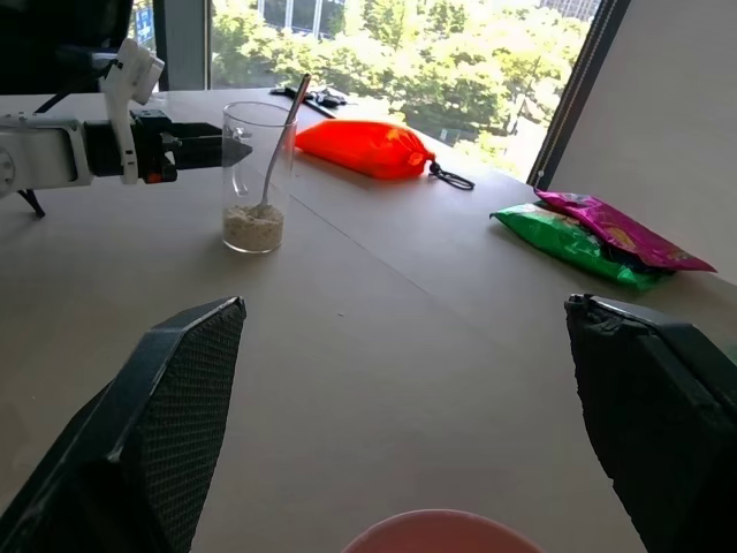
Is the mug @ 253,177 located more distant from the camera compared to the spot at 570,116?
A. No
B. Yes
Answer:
A. No
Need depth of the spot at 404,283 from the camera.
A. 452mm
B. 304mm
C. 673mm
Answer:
A. 452mm
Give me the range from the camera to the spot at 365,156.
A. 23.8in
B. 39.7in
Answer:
A. 23.8in
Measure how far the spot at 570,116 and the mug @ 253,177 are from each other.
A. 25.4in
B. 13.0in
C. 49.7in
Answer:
A. 25.4in
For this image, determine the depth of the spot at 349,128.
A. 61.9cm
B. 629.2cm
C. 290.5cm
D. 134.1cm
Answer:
A. 61.9cm
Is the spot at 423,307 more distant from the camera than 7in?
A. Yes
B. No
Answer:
A. Yes
